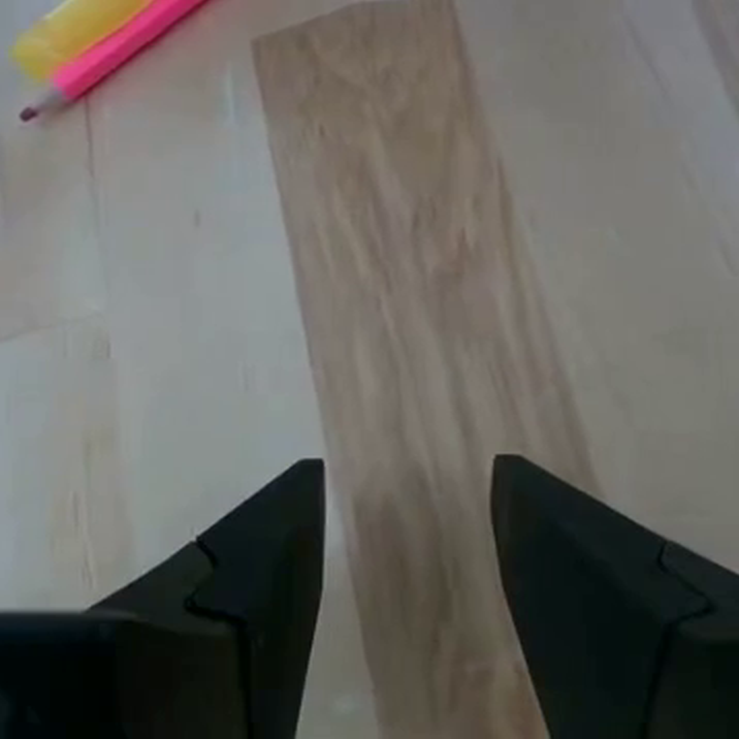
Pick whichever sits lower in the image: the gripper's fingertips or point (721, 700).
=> Point (721, 700) is lower in the image.
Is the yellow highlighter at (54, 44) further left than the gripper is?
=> yes
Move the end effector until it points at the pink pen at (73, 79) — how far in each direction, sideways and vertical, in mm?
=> Jog 77 mm left and 67 mm up.
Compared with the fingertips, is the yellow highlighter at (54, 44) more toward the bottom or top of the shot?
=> The yellow highlighter at (54, 44) is nearer the top of the shot than the fingertips.
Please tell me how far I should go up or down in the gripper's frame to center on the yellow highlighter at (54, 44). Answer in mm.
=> It's 76 mm up.
